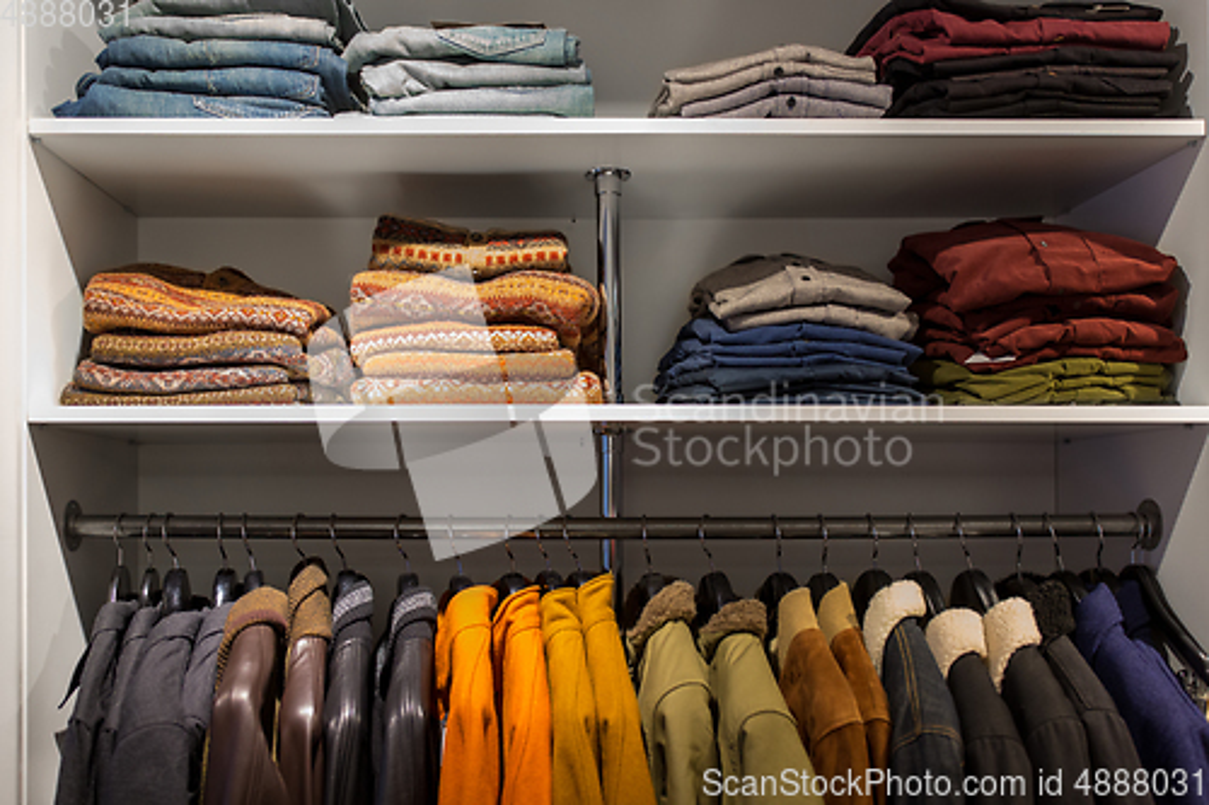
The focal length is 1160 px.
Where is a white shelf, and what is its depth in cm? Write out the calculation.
Position in the image: (581, 146)
Opposite edges: (39, 155), (1200, 136)
Size in the image = √((1200 − 39)² + (155 − 136)²) = 1161 px
Actual size ≈ 151.9 cm
Distance = focal length × actual size / size in the image = 1160 × 151.9 / 1161 = 151.8 cm
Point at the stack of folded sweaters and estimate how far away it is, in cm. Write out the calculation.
Position in the image: (1040, 315)
Opposite edges: (895, 284), (1181, 339)
Size in the image = √((1181 − 895)² + (339 − 284)²) = 291 px
Actual size ≈ 37.1 cm
Distance = focal length × actual size / size in the image = 1160 × 37.1 / 291 = 147.9 cm
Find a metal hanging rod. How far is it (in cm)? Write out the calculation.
Position in the image: (625, 530)
Opposite edges: (64, 530), (1157, 520)
Size in the image = √((1157 − 64)² + (530 − 520)²) = 1093 px
Actual size ≈ 142.9 cm
Distance = focal length × actual size / size in the image = 1160 × 142.9 / 1093 = 151.7 cm
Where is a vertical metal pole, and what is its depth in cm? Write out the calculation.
Position in the image: (612, 342)
Opposite edges: (608, 168), (617, 593)
Size in the image = √((617 − 608)² + (593 − 168)²) = 425 px
Actual size ≈ 56.7 cm
Distance = focal length × actual size / size in the image = 1160 × 56.7 / 425 = 154.8 cm
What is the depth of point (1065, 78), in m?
1.451
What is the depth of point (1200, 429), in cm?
145.5
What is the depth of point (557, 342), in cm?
145.3
